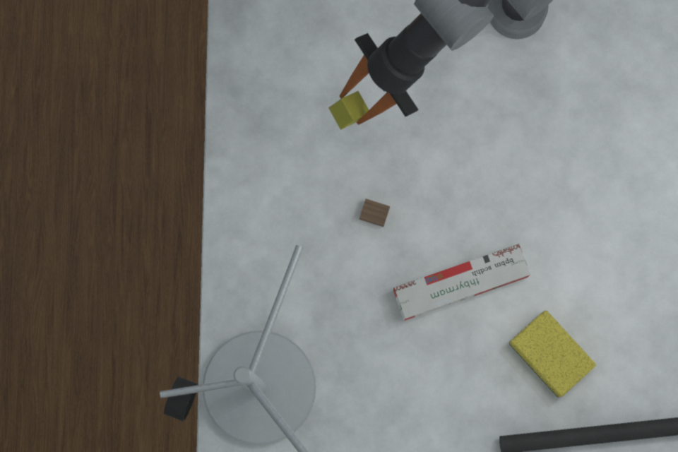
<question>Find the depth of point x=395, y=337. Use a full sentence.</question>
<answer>From the look of it, point x=395, y=337 is 2.02 m from the camera.</answer>
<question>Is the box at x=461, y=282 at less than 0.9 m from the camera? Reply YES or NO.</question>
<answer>NO</answer>
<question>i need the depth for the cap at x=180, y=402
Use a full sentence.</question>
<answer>The camera's distance to the cap at x=180, y=402 comes out to 1.82 m.</answer>
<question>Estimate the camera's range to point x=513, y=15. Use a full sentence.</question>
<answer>The depth of point x=513, y=15 is 2.03 m.</answer>
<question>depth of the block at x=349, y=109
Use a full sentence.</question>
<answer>The range from the camera to the block at x=349, y=109 is 1.87 m.</answer>
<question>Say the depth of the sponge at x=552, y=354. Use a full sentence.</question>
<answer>The photo places the sponge at x=552, y=354 at a depth of 1.98 m.</answer>
